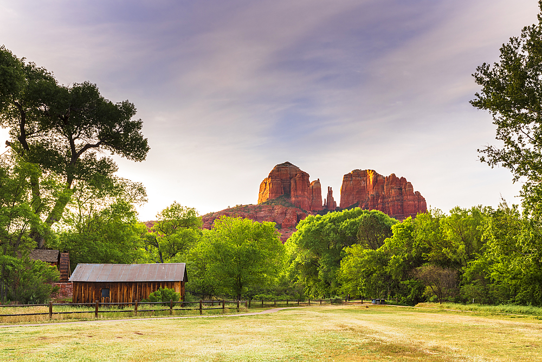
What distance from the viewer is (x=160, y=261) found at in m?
56.3

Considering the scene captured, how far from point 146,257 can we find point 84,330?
36219mm

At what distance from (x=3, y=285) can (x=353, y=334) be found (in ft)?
93.8

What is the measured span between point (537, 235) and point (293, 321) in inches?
593

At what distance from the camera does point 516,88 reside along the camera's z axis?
21.1 metres

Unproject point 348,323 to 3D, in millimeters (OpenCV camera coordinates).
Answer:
(4400, 8034, 20828)

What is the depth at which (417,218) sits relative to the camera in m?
47.4

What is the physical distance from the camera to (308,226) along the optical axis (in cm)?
6644

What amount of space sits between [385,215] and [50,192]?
5619 centimetres

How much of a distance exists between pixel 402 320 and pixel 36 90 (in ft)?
122

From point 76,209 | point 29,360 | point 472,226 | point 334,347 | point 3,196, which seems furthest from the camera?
point 76,209

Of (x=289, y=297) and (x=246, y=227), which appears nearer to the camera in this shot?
(x=246, y=227)

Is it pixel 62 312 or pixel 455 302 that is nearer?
pixel 62 312

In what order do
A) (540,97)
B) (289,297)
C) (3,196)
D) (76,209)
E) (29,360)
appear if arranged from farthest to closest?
1. (289,297)
2. (76,209)
3. (3,196)
4. (540,97)
5. (29,360)

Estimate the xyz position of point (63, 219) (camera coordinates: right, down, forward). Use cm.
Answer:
(-2579, 478, 4569)

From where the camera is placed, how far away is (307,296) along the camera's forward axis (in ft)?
206

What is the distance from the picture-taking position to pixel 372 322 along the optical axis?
2139cm

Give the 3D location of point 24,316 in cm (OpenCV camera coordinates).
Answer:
(-1324, 727, 1975)

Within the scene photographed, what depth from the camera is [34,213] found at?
33250mm

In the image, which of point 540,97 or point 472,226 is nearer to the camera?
point 540,97

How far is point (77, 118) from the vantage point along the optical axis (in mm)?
38062

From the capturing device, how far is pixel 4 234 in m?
31.9

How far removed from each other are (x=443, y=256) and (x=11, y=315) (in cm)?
4009
